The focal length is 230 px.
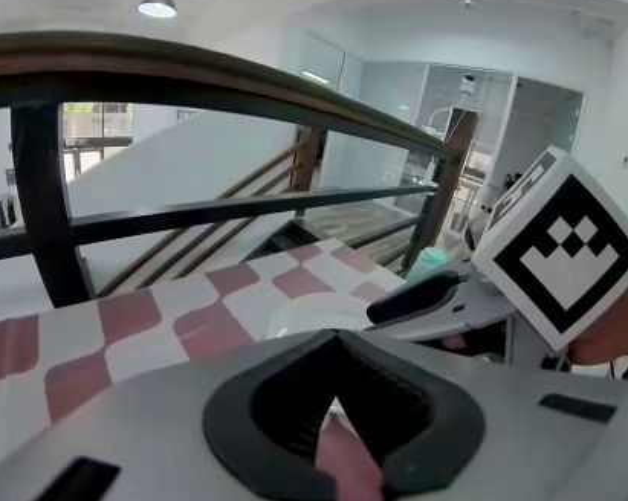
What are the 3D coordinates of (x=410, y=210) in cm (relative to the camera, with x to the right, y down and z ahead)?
(160.2, -65.9, 358.6)

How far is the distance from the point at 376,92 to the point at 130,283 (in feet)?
14.239

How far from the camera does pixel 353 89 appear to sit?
351.8 cm

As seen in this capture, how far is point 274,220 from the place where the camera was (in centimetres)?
240.3

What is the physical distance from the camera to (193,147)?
63.11 inches

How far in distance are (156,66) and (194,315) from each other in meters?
0.307

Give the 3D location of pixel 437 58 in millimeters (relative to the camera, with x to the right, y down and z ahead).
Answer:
(1793, -2805, 2407)

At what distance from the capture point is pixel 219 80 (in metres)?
0.261

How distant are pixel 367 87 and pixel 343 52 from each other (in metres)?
0.764

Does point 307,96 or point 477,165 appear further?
point 477,165

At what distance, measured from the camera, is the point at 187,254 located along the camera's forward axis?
1.951 m

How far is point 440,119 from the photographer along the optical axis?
277.1 cm

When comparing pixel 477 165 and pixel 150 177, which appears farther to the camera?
pixel 477 165

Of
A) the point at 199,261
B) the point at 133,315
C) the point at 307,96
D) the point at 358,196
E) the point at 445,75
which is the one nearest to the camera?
the point at 133,315

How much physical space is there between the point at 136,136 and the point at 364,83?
6.511m

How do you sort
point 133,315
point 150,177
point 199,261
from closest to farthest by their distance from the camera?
point 133,315, point 150,177, point 199,261

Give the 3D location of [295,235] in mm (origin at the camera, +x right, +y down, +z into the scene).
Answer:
(-194, -151, 2422)

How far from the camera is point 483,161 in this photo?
255.4 cm

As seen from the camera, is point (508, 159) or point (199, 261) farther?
point (508, 159)

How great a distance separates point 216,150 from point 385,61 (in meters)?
3.394

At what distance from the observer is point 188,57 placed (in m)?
0.219

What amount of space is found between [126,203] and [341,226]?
2239mm

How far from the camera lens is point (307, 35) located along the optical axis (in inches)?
101.87
